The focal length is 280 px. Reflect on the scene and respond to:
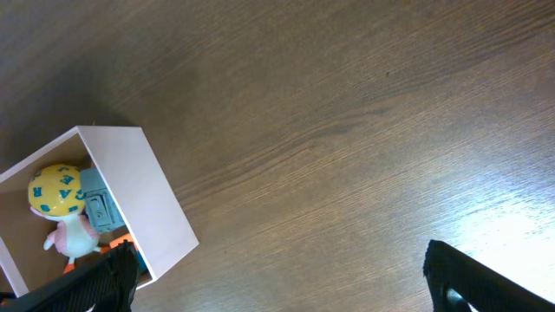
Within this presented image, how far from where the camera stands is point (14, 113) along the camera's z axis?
442mm

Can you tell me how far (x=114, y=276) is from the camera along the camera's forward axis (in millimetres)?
80

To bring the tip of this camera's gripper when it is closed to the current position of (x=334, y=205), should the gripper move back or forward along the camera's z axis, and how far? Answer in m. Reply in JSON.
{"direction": "forward", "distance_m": 0.263}

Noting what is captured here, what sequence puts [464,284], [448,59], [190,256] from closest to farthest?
[464,284] < [448,59] < [190,256]

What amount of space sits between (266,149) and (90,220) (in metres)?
0.23

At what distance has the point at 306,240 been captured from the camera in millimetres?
368

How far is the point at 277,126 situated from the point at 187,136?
5.00 inches

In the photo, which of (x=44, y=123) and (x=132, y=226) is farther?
(x=44, y=123)

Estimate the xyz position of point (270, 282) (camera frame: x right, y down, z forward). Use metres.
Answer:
(-0.007, 0.173, 0.381)

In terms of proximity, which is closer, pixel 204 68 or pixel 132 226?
pixel 132 226

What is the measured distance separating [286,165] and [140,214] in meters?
0.18

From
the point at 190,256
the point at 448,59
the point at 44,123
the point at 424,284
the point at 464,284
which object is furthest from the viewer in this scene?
the point at 44,123

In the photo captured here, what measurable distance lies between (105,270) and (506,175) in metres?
0.40

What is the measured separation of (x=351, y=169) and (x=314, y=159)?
48 mm

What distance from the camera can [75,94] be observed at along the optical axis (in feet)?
1.37

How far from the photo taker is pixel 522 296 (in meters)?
0.06

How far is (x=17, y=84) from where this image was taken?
0.44 meters

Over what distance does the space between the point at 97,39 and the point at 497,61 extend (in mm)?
519

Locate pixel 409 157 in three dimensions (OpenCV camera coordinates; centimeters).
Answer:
(16.2, 0.3, 33.6)

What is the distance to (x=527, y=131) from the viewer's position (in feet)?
1.02

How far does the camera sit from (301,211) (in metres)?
0.37

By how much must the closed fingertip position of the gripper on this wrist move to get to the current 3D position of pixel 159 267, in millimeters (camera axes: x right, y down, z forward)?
(-127, 89, 213)

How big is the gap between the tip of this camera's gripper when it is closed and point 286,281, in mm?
313

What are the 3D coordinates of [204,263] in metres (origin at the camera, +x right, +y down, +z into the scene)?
(-0.100, 0.155, 0.398)

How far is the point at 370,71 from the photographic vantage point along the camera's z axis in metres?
0.34

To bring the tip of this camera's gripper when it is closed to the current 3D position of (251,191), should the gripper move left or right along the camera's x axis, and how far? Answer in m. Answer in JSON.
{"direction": "left", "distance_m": 0.031}

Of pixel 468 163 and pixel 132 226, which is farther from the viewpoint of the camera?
pixel 468 163
